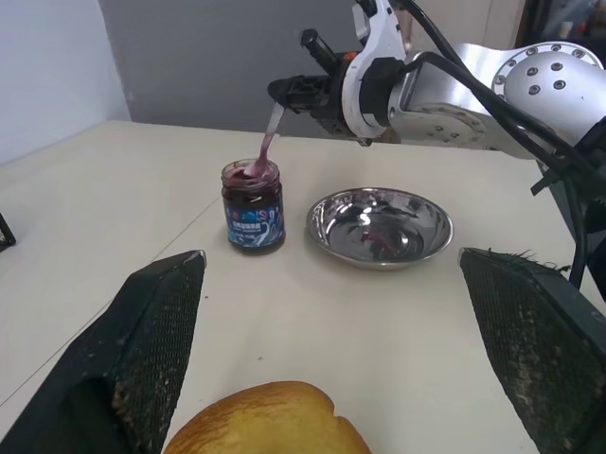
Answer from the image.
<question>For this photo, is the point at (177, 375) or the point at (8, 177) closer to the camera?</question>
<answer>the point at (177, 375)</answer>
<question>Depth to the point at (454, 50), please. No need to be exact.</question>
<answer>231 mm</answer>
<question>Find the depth of the point at (543, 321). No need to be exact.</question>
<answer>66 mm</answer>
<question>Quick one: depth of the point at (348, 416)? No need to be exact.</question>
<answer>223 mm</answer>
